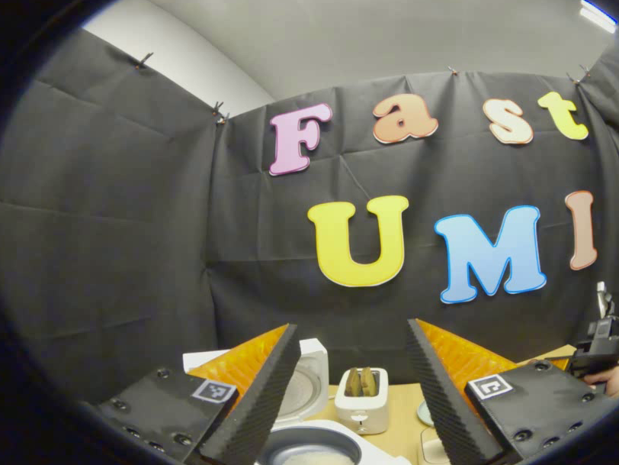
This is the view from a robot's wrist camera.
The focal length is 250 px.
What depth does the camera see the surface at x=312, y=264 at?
The depth is 82.9 centimeters.
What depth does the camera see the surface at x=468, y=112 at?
The depth is 64.5 centimeters.
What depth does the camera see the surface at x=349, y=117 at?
The depth is 89.4 centimeters.
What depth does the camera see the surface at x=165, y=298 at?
The depth is 79.5 centimeters.
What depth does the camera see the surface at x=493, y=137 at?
The depth is 59.3 centimeters.
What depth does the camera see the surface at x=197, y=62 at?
The depth is 159.7 centimeters.
